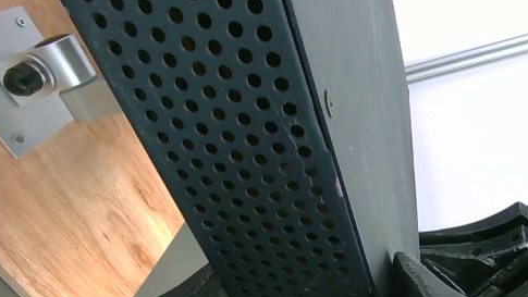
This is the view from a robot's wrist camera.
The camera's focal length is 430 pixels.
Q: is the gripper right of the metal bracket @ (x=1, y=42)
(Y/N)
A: Y
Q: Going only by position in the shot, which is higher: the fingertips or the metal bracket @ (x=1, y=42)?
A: the metal bracket @ (x=1, y=42)
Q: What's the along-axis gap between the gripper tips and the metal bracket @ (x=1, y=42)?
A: about 24.1 centimetres
